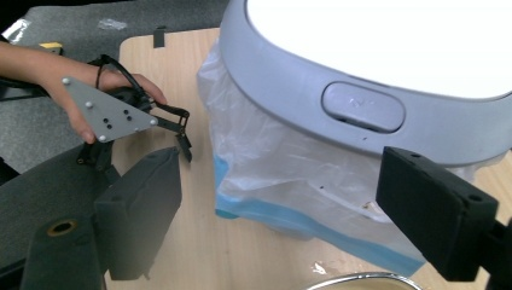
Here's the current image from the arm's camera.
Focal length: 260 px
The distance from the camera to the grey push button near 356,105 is 13 centimetres.
